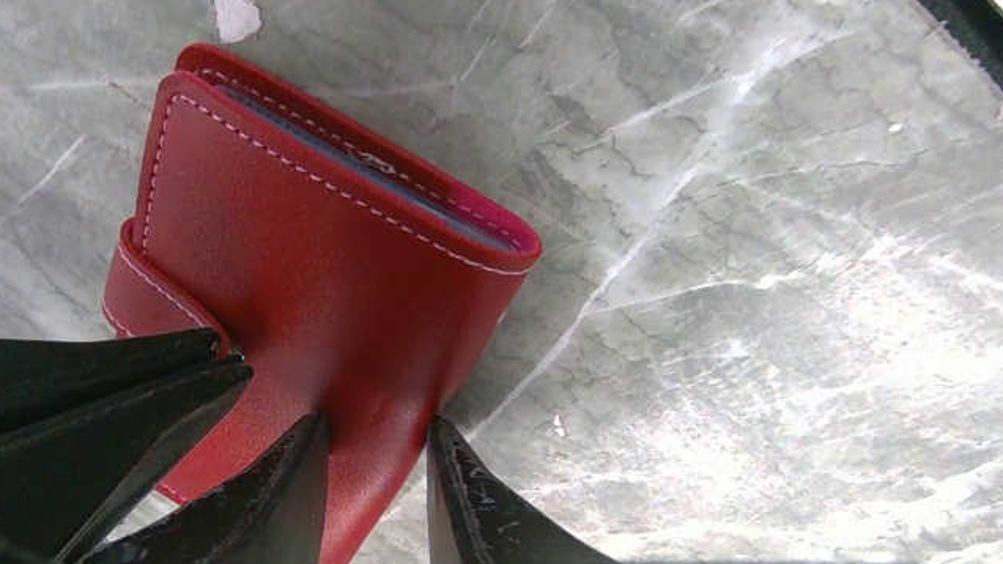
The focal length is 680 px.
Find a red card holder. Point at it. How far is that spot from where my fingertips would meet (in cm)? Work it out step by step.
Where the fingertips would meet: pixel (378, 432), depth ≈ 14.9 cm
Red card holder: pixel (307, 244), depth ≈ 12.5 cm
Forward = object depth − fingertip depth = 12.5 − 14.9 = -2.4 cm
Right of the fingertips ≈ -1.2 cm
Down from the fingertips ≈ -3.7 cm
Straight-line distance = √(forward² + right² + down²) = √((-2.4)² + (-1.2)² + (-3.7)²) = 4.6 cm
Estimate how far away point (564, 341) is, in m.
0.136
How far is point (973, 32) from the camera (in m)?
0.092
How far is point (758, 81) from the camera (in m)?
0.103
